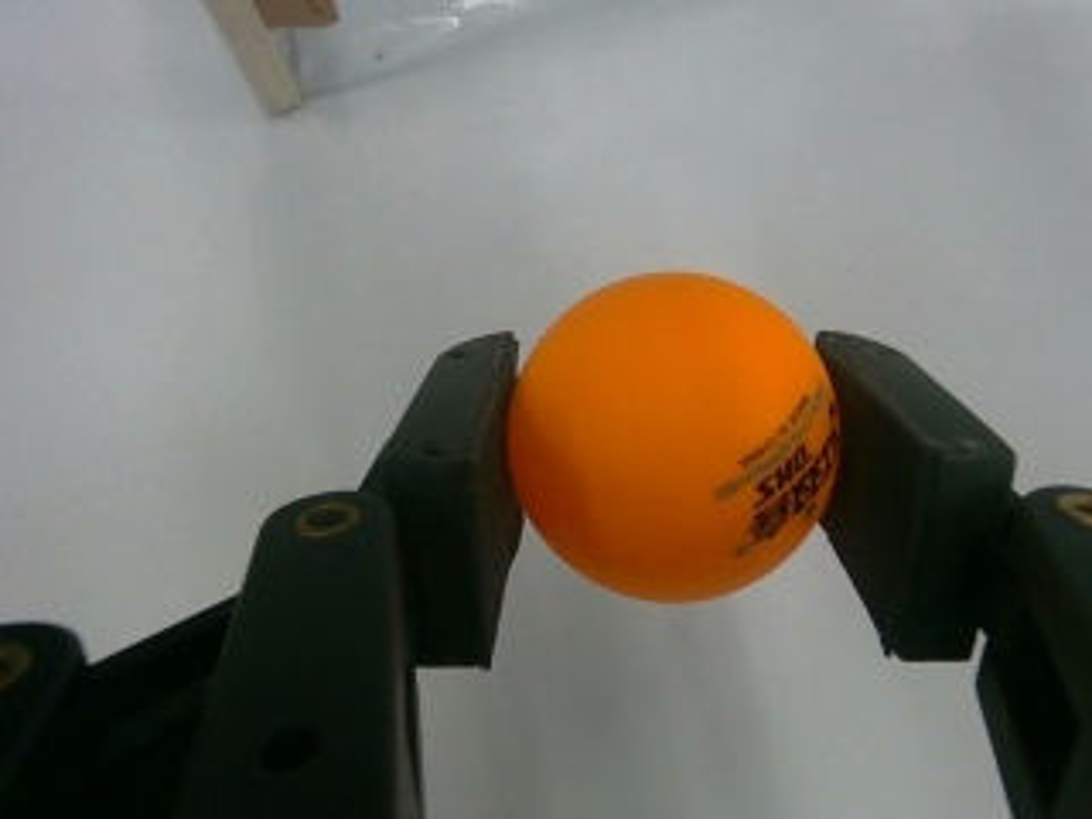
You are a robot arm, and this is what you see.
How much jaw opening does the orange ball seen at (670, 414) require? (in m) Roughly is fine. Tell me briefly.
The estimated width of the orange ball seen at (670, 414) is 0.04 m.
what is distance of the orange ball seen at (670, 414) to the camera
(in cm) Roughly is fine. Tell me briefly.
The estimated depth of the orange ball seen at (670, 414) from the camera is 9 cm.
